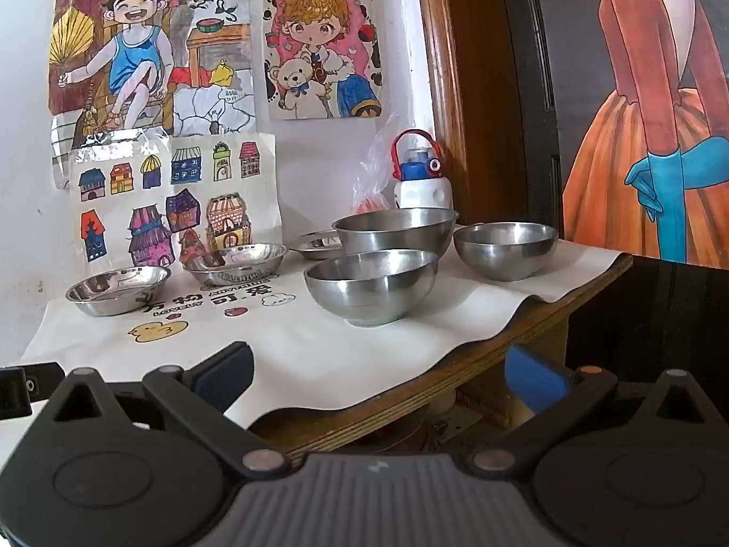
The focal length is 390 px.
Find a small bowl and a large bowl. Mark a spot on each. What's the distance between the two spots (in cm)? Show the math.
Small bowl: pixel (225, 273), depth ≈ 51.6 cm
Large bowl: pixel (370, 289), depth ≈ 33.0 cm
Offset in the image plane ≈ 20.6 cm
Depth offset = 51.6 − 33.0 = 18.6 cm
Distance = √(offset in the image plane² + depth offset²) = √(20.6² + 18.6²) = 27.8 cm
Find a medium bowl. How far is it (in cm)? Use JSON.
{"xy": [311, 251], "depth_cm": 60.3}
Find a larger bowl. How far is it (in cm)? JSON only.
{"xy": [414, 232], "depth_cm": 46.2}
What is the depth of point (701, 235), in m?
0.583
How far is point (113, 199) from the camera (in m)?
0.530
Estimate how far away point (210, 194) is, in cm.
63.0
